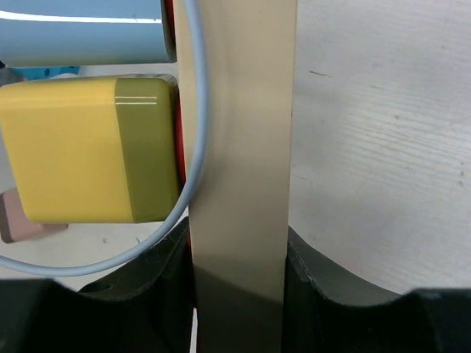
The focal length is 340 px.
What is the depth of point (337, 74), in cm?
19.3
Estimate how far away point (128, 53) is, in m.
0.078
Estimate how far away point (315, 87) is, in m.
0.198
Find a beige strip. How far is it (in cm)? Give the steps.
Position in the image: (240, 207)
Edges: (204, 179), (289, 180)
Apparent span = sqrt((289 - 204)^2 + (180 - 179)^2) = 85 px
Actual span ≈ 2.2 cm
Depth = focal length * actual span / apparent span = 340 * 2.2 / 85 = 8.8 cm
